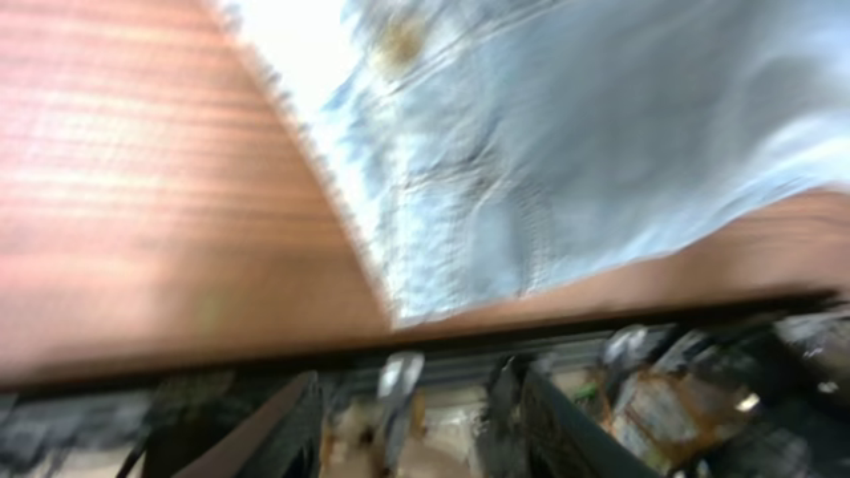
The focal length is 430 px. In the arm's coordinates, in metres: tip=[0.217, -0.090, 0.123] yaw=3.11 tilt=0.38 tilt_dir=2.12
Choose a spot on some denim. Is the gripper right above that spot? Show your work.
Denim: pixel (545, 134)
Spot straight below the gripper: (360, 105)
Error right in the picture ≈ 0.095 m
Error up in the picture ≈ -0.027 m
Picture right, in the arm's axes = (cos(yaw), sin(yaw)) = (cos(3.11), sin(3.11)) = (-1.000, 0.032)
Picture up, in the arm's axes = (-sin(yaw), cos(yaw)) = (-0.032, -1.000)
Move = error right × picture right + error up × picture up = 0.095 × (-1.000, 0.032) + (-0.027) × (-0.032, -1.000) = (-0.094, 0.030) m
Target = tip + move = (0.217, -0.090) + (-0.094, 0.030) = (0.123, -0.060) m
Distance to move = √((-0.094)² + 0.030²) = 0.099 m
Lined up (within 0.02 m)? 0.099 ≥ 0.02, so no
